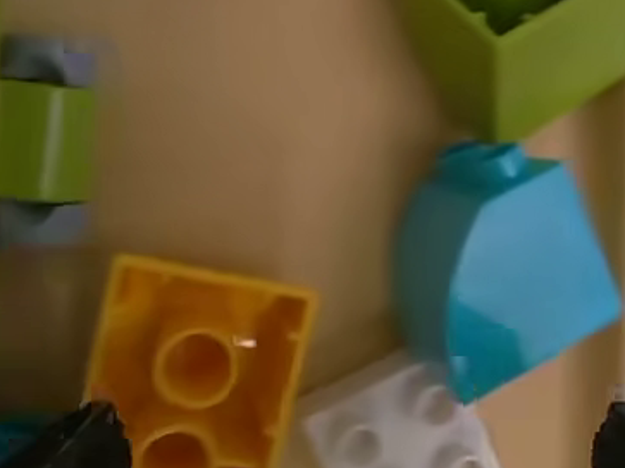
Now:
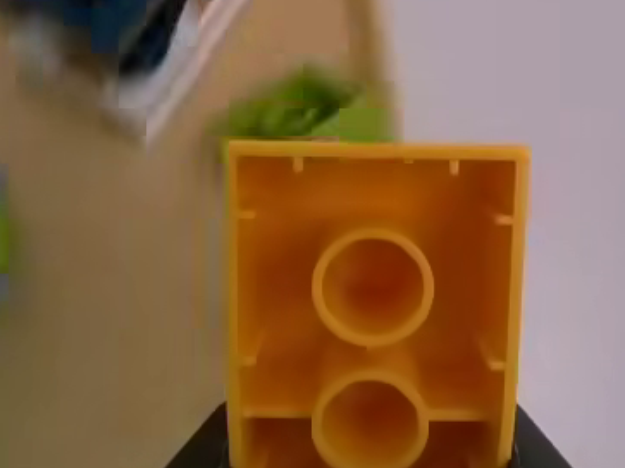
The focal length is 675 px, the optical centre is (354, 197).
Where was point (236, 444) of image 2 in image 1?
on the gripper
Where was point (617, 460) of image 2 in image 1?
out of view
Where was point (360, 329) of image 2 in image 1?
moved
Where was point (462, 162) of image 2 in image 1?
moved
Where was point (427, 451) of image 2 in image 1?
moved
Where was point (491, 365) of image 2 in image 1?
moved
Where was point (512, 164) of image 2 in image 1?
moved
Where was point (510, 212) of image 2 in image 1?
moved
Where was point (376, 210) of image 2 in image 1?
moved
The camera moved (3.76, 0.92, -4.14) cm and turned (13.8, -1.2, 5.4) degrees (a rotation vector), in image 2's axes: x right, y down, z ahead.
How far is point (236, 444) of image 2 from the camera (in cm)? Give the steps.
In image 1: it moves with the camera, so can't triangulate
Estimated depth ≈ 7.6 cm
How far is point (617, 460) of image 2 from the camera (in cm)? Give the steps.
In image 1: out of view, so can't triangulate
Estimated depth ≈ 18.7 cm
